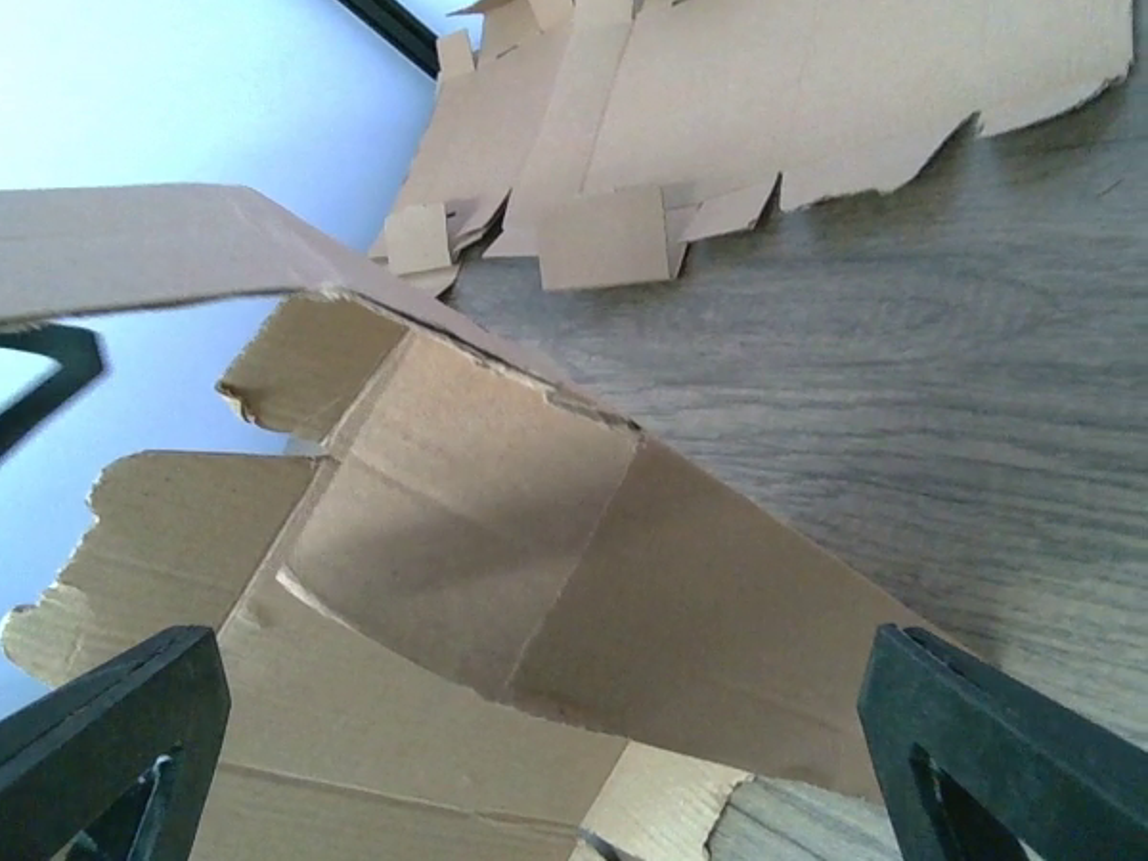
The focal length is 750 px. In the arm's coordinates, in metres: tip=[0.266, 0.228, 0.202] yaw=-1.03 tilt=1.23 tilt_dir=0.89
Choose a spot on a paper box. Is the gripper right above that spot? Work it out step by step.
Paper box: pixel (490, 546)
Spot straight below the gripper: (1039, 830)
Error right in the image: about -0.014 m
Error up in the image: about 0.022 m
Image right, in the arm's axes = (cos(yaw), sin(yaw)) = (cos(-1.03), sin(-1.03)) = (0.515, -0.857)
Image up, in the arm's axes = (-sin(yaw), cos(yaw)) = (0.857, 0.515)
Move = error right * image right + error up * image up = -0.014 * (0.515, -0.857) + 0.022 * (0.857, 0.515) = (0.012, 0.023) m
Goal = tip + move = (0.266, 0.228) + (0.012, 0.023) = (0.278, 0.251) m
Length of the move = sqrt(0.012^2 + 0.023^2) = 0.026 m
Lined up (within 0.02 m)? 0.026 >= 0.02, so no
